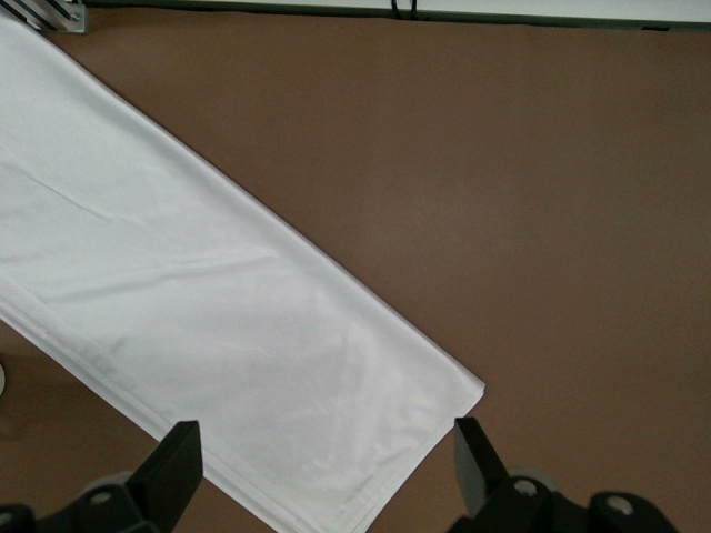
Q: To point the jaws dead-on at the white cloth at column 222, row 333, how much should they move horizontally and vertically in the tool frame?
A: 14.1 centimeters left, 5.3 centimeters down
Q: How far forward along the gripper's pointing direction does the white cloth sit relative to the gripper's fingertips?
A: 32.4 centimeters
